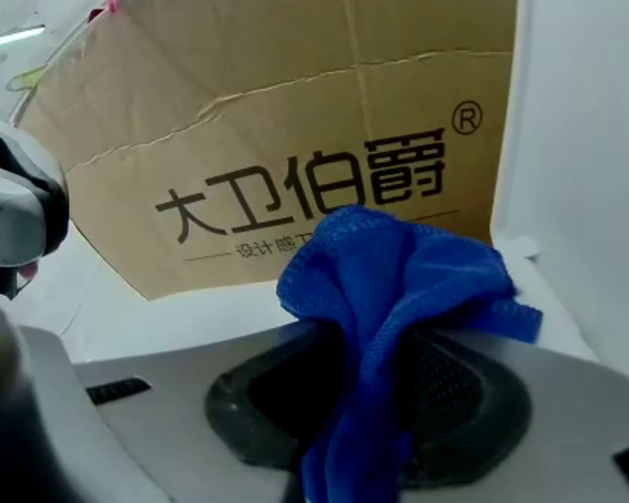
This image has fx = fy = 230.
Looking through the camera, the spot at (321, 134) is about 19.6 centimetres away.
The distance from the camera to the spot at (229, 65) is 15.5 centimetres.
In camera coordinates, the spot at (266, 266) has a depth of 33.6 centimetres.
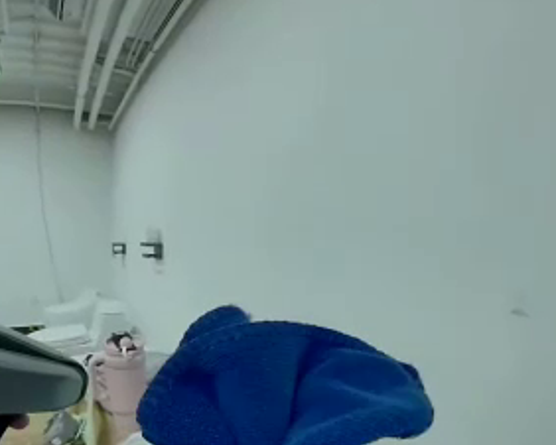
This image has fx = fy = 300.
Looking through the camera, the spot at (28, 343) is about 13.6 centimetres away.
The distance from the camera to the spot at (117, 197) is 293.7 centimetres.
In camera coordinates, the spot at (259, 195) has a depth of 100.0 centimetres.
